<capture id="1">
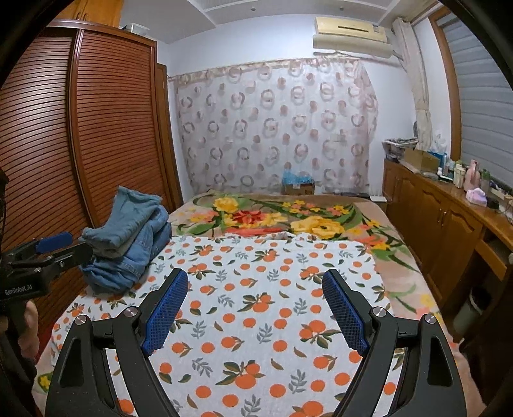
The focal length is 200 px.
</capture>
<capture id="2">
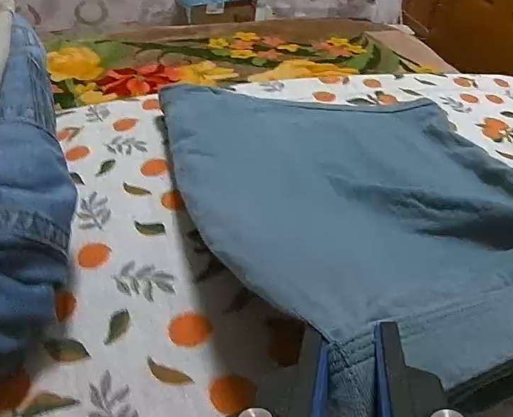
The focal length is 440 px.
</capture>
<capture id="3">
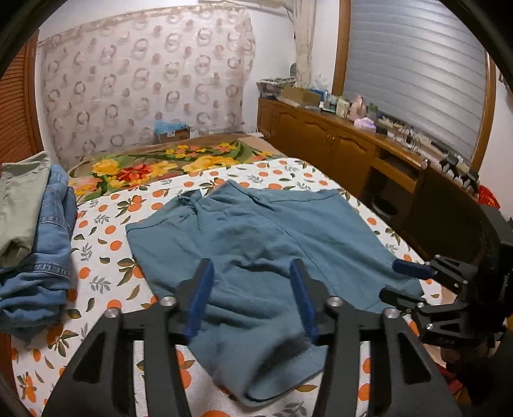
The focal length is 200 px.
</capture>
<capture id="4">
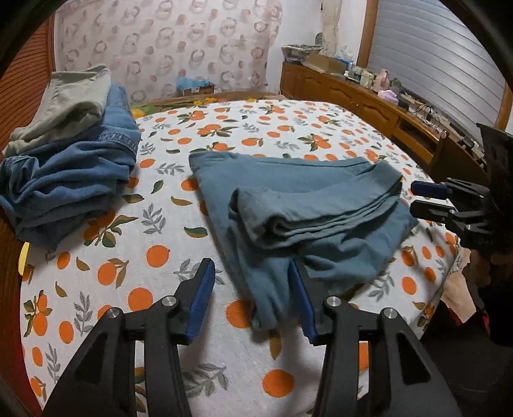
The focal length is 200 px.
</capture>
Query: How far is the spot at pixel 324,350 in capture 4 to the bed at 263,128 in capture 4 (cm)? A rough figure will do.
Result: 30
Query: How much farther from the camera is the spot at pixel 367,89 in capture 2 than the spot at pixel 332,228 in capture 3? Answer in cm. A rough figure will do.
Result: 11
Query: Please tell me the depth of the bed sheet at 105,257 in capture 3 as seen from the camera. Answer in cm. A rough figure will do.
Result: 21
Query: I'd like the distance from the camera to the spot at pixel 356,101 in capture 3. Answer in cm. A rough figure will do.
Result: 124
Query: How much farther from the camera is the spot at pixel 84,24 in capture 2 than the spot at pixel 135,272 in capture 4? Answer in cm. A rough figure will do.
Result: 165
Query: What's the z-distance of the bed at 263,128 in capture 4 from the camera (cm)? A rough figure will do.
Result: 29
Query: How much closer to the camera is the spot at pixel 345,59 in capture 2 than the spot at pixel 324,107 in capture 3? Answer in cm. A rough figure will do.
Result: 39
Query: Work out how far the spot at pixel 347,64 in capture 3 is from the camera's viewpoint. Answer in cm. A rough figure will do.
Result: 129
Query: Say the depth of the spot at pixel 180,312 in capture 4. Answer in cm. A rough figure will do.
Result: 7
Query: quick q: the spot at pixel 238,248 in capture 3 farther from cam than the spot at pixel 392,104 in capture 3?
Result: no
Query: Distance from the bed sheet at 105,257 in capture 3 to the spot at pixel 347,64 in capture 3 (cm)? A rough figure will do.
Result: 216
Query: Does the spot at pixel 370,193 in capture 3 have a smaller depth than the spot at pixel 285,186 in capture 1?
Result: yes
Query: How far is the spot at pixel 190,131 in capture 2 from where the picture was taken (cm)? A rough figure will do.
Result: 30
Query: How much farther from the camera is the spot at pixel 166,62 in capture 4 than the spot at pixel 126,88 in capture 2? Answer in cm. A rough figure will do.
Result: 28
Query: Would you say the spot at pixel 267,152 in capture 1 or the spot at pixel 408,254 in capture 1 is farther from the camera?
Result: spot at pixel 267,152 in capture 1
